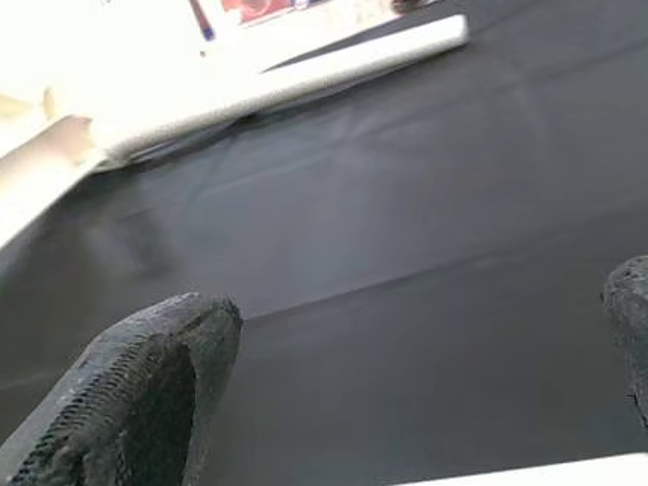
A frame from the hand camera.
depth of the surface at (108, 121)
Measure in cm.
Looks like 59.4 cm.
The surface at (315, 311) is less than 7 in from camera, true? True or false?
False.
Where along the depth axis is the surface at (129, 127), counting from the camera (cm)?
Its depth is about 58.2 cm.
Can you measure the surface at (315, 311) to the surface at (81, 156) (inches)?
I'd say 16.3 in.
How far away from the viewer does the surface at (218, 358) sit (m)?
Roughly 0.092 m from the viewpoint.
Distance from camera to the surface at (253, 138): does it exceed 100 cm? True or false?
False.
